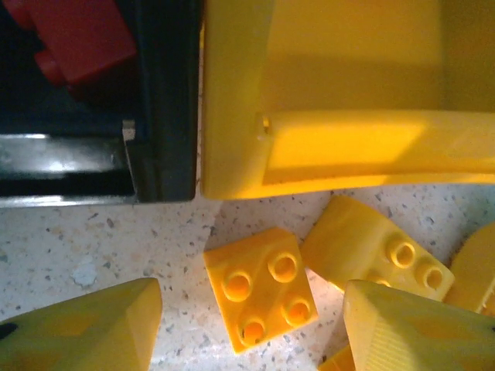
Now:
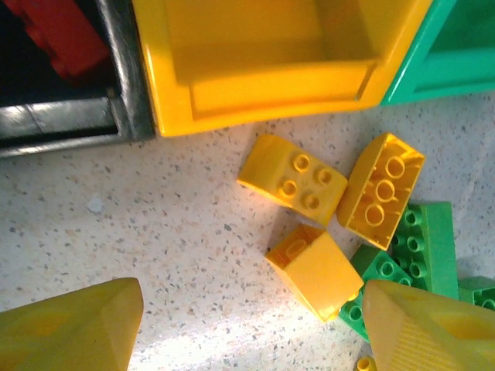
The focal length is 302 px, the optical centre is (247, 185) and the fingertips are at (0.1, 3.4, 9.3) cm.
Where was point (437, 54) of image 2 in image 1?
out of view
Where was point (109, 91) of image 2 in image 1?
[127, 128]
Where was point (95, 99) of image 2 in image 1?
[101, 136]
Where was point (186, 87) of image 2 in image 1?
[267, 137]
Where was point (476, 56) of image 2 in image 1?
out of view
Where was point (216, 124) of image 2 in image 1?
[292, 189]
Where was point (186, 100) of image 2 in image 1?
[261, 155]
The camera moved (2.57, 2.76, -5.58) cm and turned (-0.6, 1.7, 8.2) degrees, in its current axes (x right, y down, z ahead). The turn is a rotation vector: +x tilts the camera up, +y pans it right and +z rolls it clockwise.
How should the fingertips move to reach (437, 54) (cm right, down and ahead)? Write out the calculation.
In image 1: out of view, so can't triangulate
Estimated depth ~ 15.8 cm
Right of the camera ~ 10.1 cm
Down from the camera ~ -6.9 cm
Offset = (right, down, depth) - fingertips = (10.1, -6.9, 15.8) - (0.1, 3.4, 9.3) = (10.0, -10.3, 6.5) cm
Would closing now pinch that exact spot? no
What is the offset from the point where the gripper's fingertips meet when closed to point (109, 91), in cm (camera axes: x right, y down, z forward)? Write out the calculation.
In image 1: (127, 128)
Lens distortion: small
Corrected for the turn = (127, 128) rotated by (0.6, -1.7, -8.2) degrees = (109, 143)
Shift in y = 143 - 91 = 52 px
Pixels from centre = 143 - 185 = -42 px
Depth = (focal length * move down - pixels from centre * move ahead) / shift = (302 * 2.76 - (-42) * (-5.58)) / 52 = (833.52 - 234.36) / 52 = 599.16 / 52 = 11.5 cm
Right of the camera = (x - centre x) * depth / focal length = (109 - 247) * 11.5 / 302 = -5.3 cm
Down from the camera = (y - centre y) * depth / focal length = (91 - 185) * 11.5 / 302 = -3.6 cm
Offset = (right, down, depth) - fingertips = (-5.3, -3.6, 11.5) - (0.1, 3.4, 9.3) = (-5.4, -7.0, 2.2) cm
Would closing now pinch that exact spot? no
